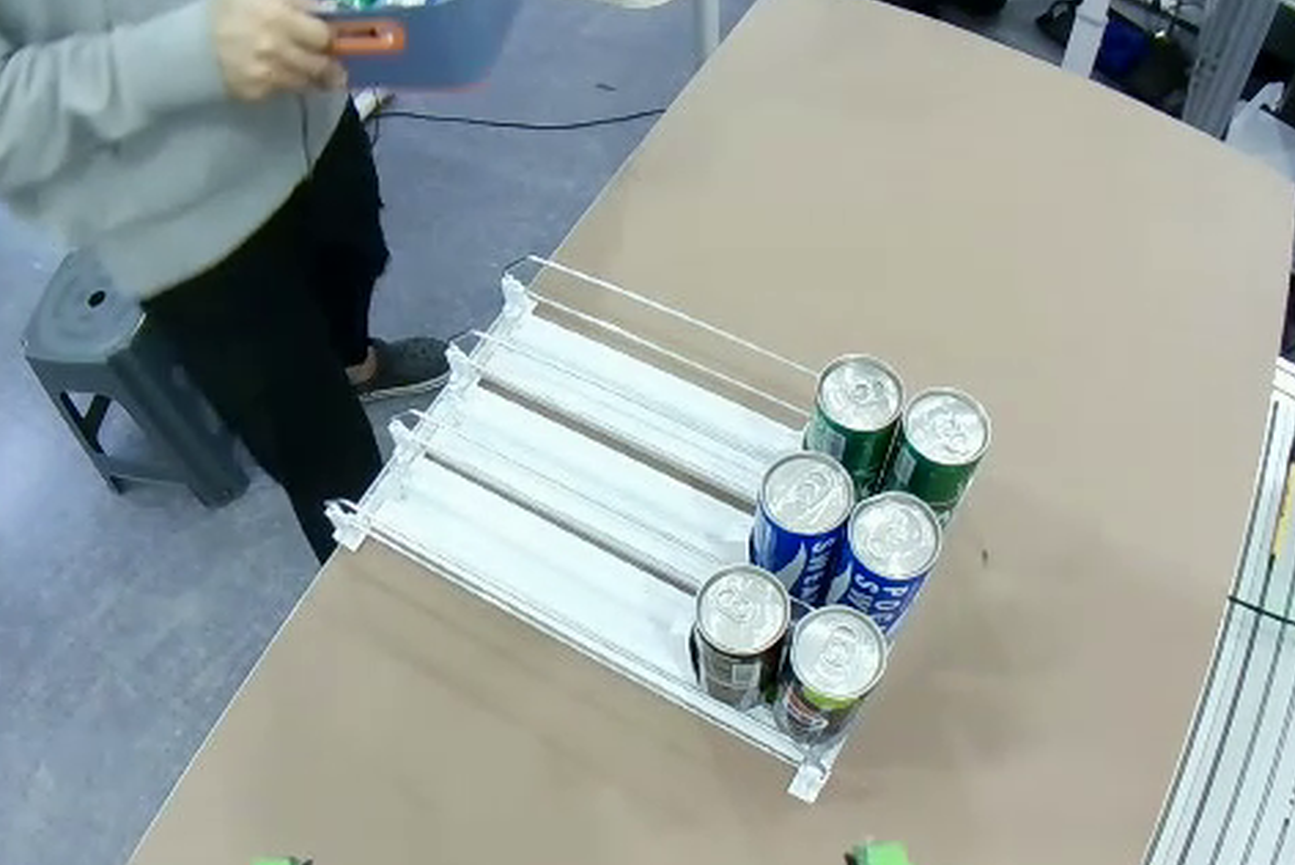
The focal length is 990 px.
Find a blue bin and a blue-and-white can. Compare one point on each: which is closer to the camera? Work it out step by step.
Blue bin: at (443, 45), depth ≈ 65.2 cm
Blue-and-white can: at (808, 487), depth ≈ 52.6 cm
Depths: 52.6 < 65.2
Closer to the camera: blue-and-white can
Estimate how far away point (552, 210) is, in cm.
198.9
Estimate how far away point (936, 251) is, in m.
0.76
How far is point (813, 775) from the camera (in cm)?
58.4
